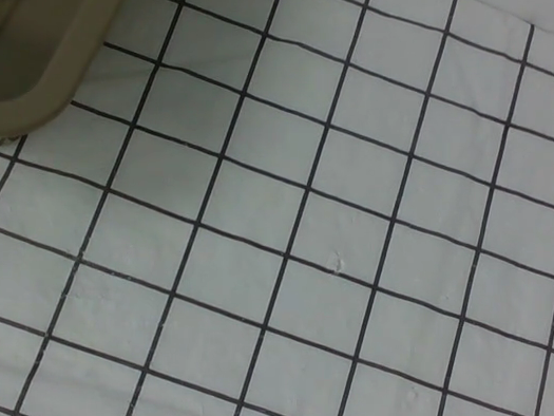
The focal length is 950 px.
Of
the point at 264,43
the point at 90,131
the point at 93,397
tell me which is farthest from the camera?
the point at 264,43

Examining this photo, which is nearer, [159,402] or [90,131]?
[159,402]

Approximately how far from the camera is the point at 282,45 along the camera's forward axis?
536mm

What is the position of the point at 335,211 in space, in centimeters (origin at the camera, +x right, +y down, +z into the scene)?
(3.0, 0.2, 50.4)

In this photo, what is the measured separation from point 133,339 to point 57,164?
0.322 ft

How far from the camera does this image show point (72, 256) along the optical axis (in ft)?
1.520

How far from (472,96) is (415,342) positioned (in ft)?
0.496

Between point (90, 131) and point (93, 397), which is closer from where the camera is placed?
point (93, 397)

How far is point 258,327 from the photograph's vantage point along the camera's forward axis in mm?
470

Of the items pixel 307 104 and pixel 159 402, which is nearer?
pixel 159 402

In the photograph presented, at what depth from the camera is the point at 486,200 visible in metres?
0.526

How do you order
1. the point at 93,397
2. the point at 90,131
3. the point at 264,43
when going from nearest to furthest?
the point at 93,397 < the point at 90,131 < the point at 264,43

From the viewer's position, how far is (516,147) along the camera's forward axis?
542 mm

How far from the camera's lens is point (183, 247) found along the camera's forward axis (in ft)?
1.569

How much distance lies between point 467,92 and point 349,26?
7.6cm

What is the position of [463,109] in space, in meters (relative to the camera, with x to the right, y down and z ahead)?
(0.104, -0.055, 0.544)

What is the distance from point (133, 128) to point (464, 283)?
19.1cm

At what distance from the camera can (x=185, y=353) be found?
1.502 ft

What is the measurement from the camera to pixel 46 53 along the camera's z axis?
503 mm

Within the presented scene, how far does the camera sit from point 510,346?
49.4 cm

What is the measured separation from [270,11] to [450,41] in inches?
4.14

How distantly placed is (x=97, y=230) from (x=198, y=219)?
5.2cm

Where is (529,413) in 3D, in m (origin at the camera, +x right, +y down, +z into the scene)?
(0.127, 0.104, 0.482)
